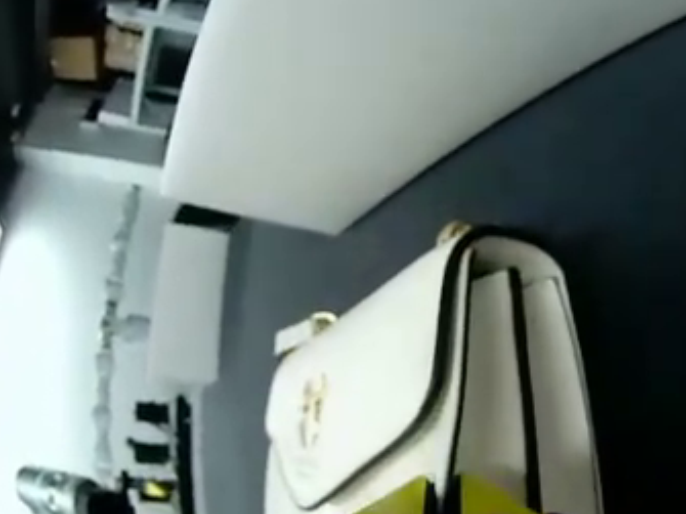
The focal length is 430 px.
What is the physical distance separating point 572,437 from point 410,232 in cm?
16.2

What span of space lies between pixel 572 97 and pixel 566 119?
11mm

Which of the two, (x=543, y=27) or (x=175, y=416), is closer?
(x=543, y=27)

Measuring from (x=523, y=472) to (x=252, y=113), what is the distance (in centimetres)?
19.7

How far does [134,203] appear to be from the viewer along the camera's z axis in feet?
8.369

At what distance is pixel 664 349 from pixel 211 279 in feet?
2.767

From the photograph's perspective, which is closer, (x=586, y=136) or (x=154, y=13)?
(x=586, y=136)

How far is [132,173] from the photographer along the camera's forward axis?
3461 millimetres

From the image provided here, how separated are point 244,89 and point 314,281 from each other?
0.722ft

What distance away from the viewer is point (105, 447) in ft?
6.425

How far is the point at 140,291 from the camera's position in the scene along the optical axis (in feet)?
10.775

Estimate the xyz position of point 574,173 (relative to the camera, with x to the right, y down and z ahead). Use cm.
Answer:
(8.9, -3.6, 15.1)

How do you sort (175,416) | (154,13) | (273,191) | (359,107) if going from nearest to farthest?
(359,107), (273,191), (175,416), (154,13)

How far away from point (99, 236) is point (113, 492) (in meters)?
3.181

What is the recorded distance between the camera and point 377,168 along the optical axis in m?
0.258

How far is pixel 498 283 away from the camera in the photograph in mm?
134

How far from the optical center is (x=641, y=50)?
12.8 centimetres

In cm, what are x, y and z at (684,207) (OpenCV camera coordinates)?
(10.5, -1.9, 10.5)

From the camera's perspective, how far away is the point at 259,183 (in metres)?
0.277

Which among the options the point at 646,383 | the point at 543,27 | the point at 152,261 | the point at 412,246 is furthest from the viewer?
the point at 152,261

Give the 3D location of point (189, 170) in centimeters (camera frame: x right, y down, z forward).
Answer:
(-9.9, -5.5, 26.2)

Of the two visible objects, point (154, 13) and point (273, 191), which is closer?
point (273, 191)

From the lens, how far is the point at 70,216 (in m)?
3.190
